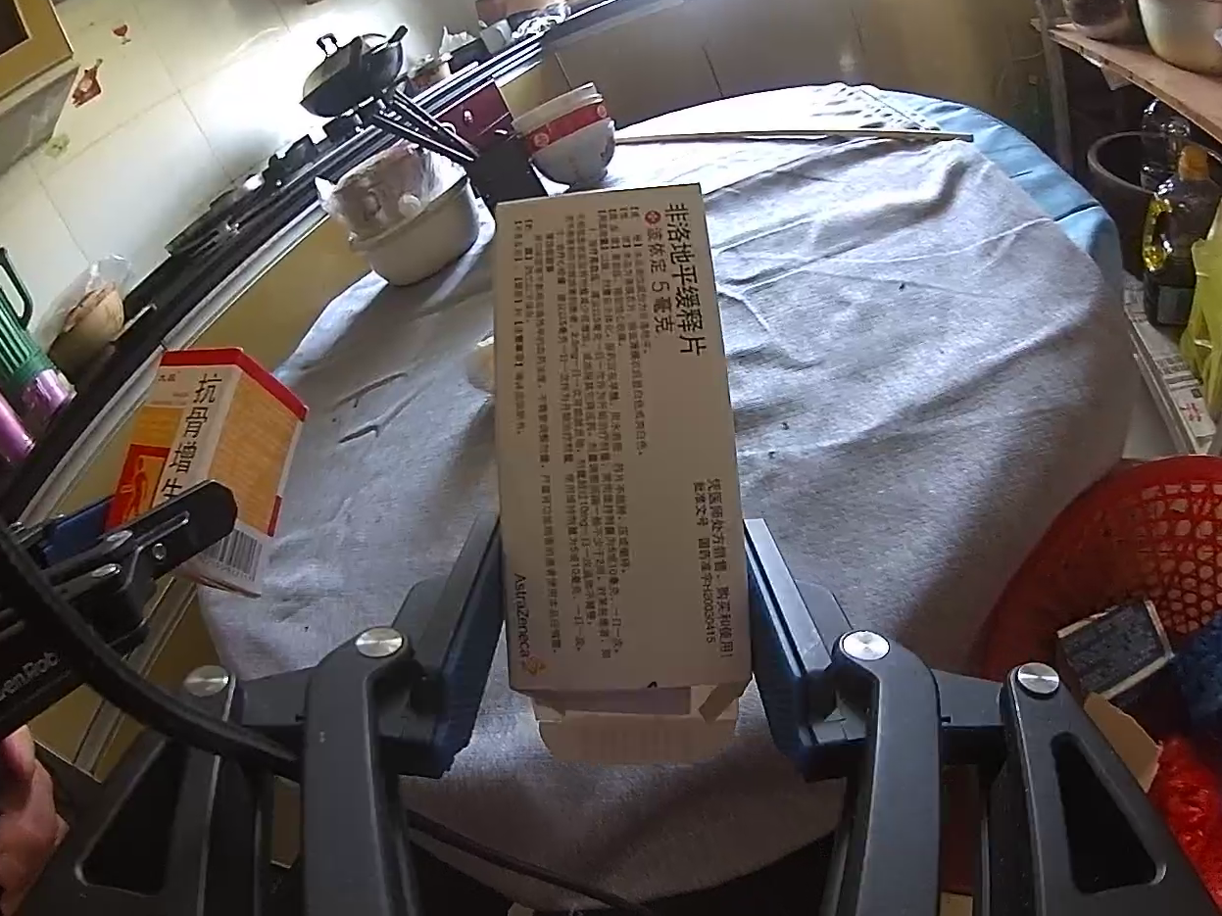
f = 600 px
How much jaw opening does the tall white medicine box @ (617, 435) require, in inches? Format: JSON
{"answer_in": 1.8}
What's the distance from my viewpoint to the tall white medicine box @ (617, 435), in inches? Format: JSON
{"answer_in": 4.4}
